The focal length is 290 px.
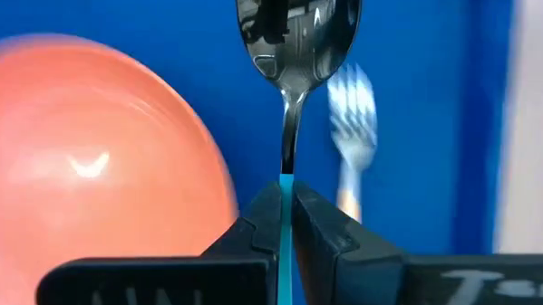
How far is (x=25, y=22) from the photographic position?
0.752 ft

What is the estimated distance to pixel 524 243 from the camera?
0.226 meters

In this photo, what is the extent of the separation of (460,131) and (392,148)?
50 millimetres

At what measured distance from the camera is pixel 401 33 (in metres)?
0.215

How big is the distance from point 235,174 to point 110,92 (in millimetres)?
110

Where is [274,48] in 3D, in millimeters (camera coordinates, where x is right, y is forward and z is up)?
(1, 97, 35)

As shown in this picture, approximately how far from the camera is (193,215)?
0.222 metres

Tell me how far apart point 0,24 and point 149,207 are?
19.2cm

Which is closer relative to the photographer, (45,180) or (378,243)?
(378,243)

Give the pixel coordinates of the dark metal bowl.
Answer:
[292, 31]

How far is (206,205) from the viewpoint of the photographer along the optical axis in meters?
0.219

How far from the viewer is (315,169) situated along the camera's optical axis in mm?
228

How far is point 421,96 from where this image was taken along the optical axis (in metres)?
0.219

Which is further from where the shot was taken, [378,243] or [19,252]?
[19,252]

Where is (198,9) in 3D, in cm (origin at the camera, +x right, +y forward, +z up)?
(-5.6, 22.2, 11.0)

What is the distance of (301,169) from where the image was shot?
22.9 centimetres

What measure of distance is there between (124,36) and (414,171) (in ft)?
0.813
